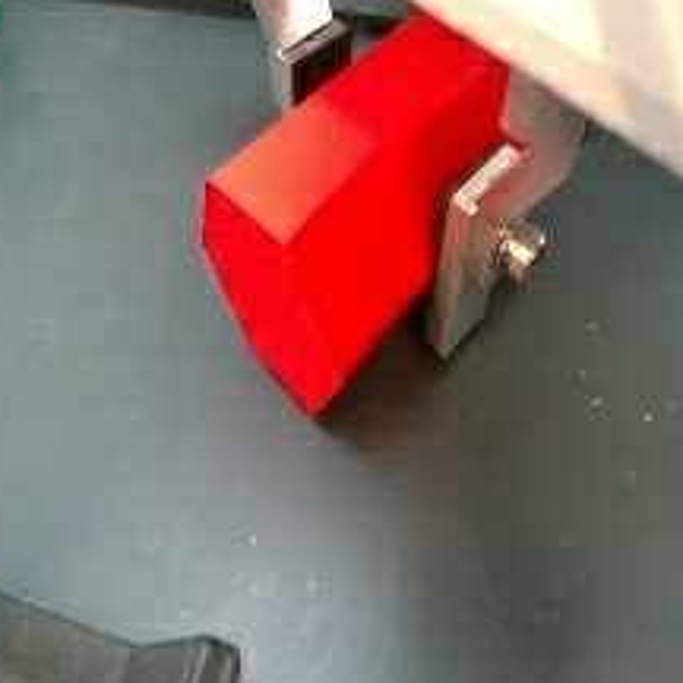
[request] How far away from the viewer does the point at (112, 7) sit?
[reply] The scene depth at the point at (112, 7) is 257 mm.
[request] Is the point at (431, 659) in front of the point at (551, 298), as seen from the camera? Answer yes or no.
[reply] Yes
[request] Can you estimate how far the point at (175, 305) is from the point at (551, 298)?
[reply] The real-world distance between the point at (551, 298) and the point at (175, 305) is approximately 115 mm.
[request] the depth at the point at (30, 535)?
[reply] In this image, the depth of the point at (30, 535) is roughly 122 mm.
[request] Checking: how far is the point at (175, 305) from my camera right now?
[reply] The point at (175, 305) has a depth from the camera of 156 mm.
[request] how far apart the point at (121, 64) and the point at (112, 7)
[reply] The real-world distance between the point at (121, 64) and the point at (112, 7) is approximately 47 mm.
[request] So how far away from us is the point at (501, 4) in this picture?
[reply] The camera sees the point at (501, 4) at a depth of 73 mm.
